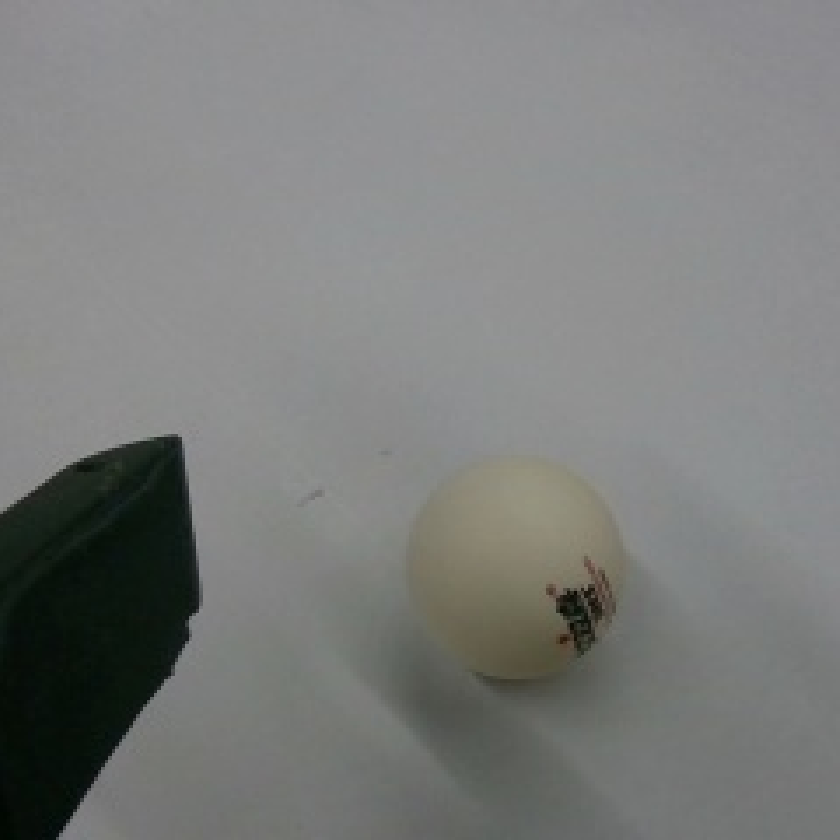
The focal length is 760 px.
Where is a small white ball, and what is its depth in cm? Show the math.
Location: (519, 565)
Edge pixels: (440, 490), (593, 644)
Size in pixels = √((593 − 440)² + (644 − 490)²) = 217 px
True size ≈ 3.6 cm
Distance from the camera = focal length × true size ÷ size in pixels = 760 × 3.6 ÷ 217 = 12.6 cm
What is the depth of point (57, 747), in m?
0.063
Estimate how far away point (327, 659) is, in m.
0.144
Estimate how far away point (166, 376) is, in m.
0.177
